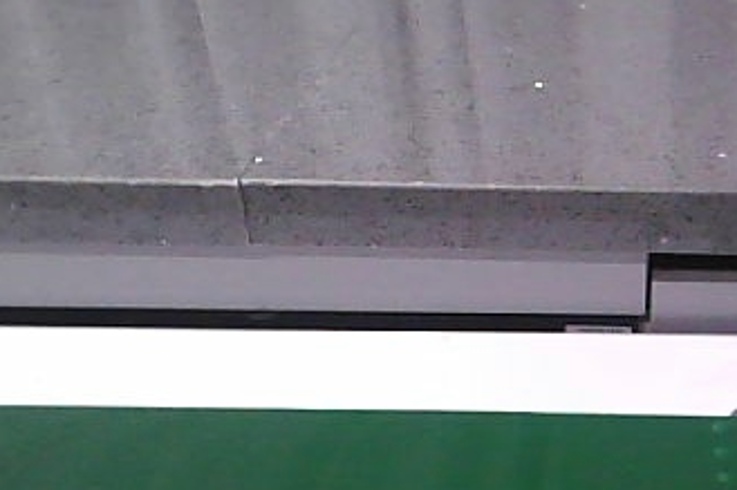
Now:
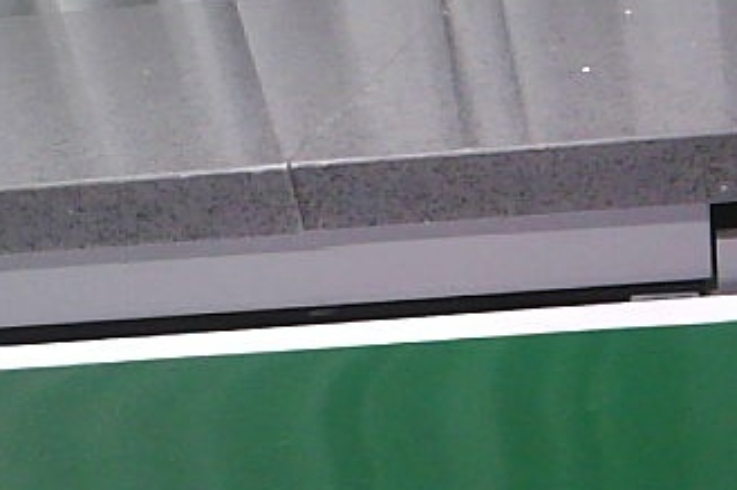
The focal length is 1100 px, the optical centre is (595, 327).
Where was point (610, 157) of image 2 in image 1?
[559, 203]
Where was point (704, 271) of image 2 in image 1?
[638, 309]
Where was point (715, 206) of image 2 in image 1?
[654, 255]
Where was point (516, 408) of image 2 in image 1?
out of view
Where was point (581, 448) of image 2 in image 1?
out of view
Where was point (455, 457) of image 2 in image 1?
out of view
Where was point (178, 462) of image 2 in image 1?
out of view
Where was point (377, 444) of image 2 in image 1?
out of view
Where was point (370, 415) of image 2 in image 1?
out of view
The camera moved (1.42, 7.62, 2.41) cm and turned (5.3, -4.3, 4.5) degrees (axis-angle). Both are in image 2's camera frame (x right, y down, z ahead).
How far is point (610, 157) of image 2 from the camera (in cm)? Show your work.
Match in image 1: (559, 203)
Lens distortion: small
Without the rotation = (559, 203) rotated by (-5.3, 4.3, -4.5) degrees = (636, 305)
Parallax in y = 305 - 157 = 148 px
Pixels from centre = 305 - 327 = -22 px
Depth = (focal length × move down - pixels from centre × move ahead) / parallax = (1100 × 7.62 - (-22) × 2.41) / 148 = (8382 - (-53.02)) / 148 = 8435.02 / 148 = 57.0 cm
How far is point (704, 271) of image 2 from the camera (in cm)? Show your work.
Match in image 1: (638, 309)
Lens distortion: small
Without the rotation = (638, 309) rotated by (-5.3, 4.3, -4.5) degrees = (724, 404)
Parallax in y = 404 - 271 = 133 px
Pixels from centre = 404 - 327 = 77 px
Depth = (focal length × move down - pixels from centre × move ahead) / parallax = (1100 × 7.62 - 77 × 2.41) / 133 = (8382 - 185.57) / 133 = 8196.43 / 133 = 61.6 cm
